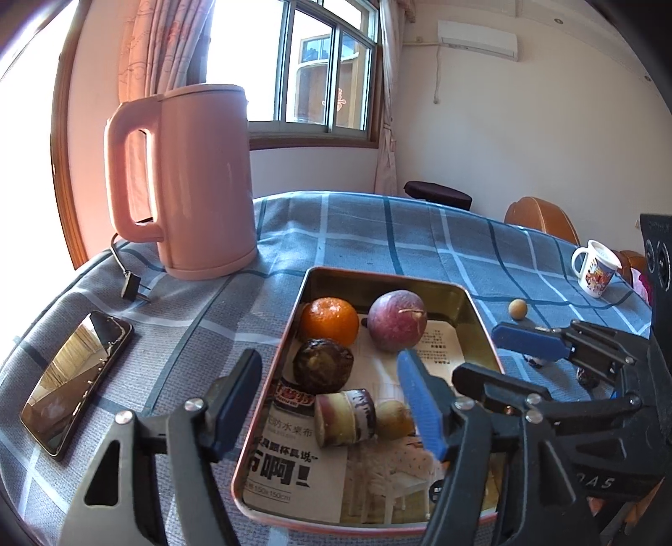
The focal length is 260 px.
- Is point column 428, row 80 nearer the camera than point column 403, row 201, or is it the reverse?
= point column 403, row 201
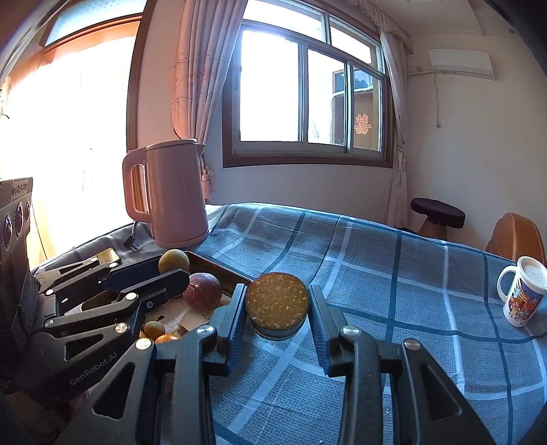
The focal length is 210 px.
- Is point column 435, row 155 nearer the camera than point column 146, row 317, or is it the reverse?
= point column 146, row 317
